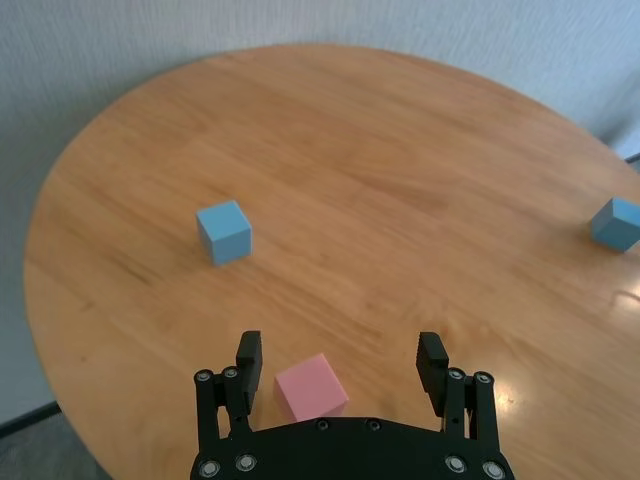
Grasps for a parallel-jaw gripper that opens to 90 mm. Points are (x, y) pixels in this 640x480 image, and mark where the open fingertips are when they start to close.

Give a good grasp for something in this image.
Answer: [[189, 253], [257, 229]]

